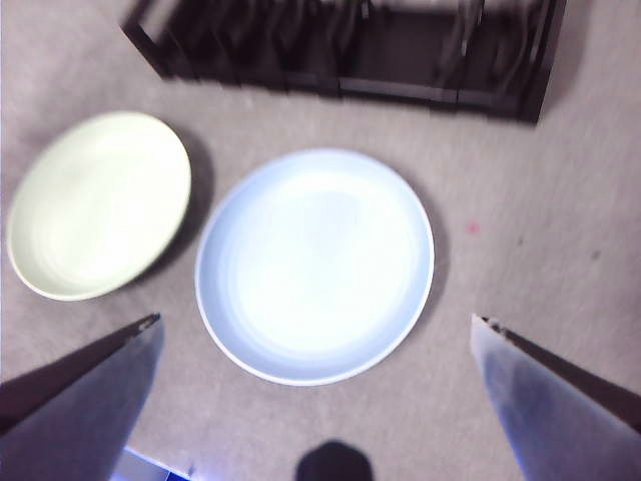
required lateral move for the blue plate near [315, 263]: left
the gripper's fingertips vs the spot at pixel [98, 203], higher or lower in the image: lower
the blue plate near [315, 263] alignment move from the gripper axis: 10 mm left / 87 mm down
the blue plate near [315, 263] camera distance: 387 mm
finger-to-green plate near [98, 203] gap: 414 mm
